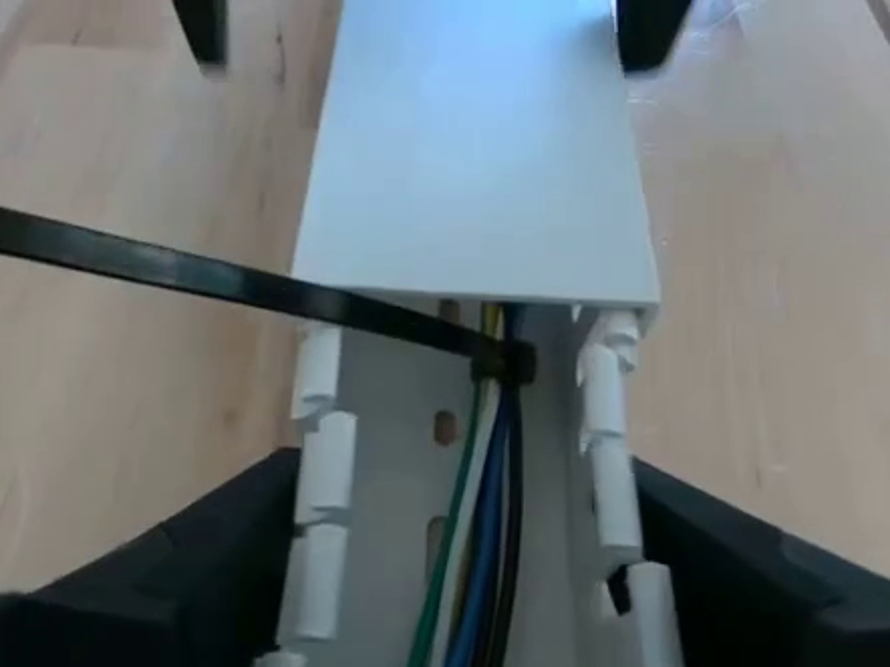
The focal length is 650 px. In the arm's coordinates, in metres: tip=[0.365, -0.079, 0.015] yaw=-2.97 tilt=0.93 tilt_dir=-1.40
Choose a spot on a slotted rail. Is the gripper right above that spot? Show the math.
Slotted rail: at (379, 504)
Where the gripper would land: (443, 517)
Gap right in the image ≈ -0.012 m
Gap up in the image ≈ 0.005 m
Image right, in the arm's axes = (cos(yaw), sin(yaw)) = (cos(-2.97), sin(-2.97)) = (-0.985, -0.171)
Image up, in the arm's axes = (-sin(yaw), cos(yaw)) = (0.171, -0.985)
Move = gap right · image right + gap up · image up = -0.012 · (-0.985, -0.171) + 0.005 · (0.171, -0.985) = (0.013, -0.003) m
Target = tip + move = (0.365, -0.079) + (0.013, -0.003) = (0.378, -0.082) m
Length of the move = √(0.013² + (-0.003)²) = 0.013 m
Lined up (within 0.02 m)? 0.013 < 0.02, so yes
